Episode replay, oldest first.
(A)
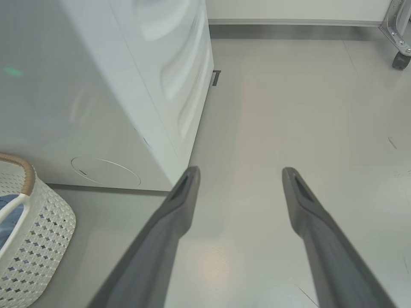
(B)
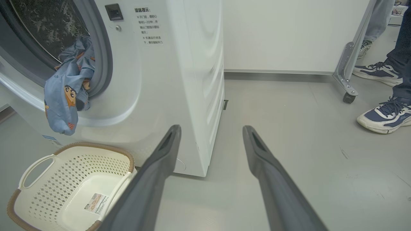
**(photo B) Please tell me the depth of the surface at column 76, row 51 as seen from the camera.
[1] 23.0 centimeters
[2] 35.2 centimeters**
2

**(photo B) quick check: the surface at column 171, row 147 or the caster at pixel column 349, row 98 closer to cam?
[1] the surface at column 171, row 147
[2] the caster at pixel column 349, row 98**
1

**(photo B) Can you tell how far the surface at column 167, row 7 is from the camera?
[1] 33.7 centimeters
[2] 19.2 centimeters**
2

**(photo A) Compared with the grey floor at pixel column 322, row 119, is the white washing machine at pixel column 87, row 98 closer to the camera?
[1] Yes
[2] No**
1

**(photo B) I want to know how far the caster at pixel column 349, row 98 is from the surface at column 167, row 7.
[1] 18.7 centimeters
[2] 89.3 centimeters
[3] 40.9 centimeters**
2

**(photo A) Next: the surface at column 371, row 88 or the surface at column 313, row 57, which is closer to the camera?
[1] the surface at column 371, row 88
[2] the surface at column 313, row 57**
1

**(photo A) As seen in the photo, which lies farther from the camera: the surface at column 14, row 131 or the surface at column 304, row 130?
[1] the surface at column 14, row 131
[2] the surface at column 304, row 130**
2

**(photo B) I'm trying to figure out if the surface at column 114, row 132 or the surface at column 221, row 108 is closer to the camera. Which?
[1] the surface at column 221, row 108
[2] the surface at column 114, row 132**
2

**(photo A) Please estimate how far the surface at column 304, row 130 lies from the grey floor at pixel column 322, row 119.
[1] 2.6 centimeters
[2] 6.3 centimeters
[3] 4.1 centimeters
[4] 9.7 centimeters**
2

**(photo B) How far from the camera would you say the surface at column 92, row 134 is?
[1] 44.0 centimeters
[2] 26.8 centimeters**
1

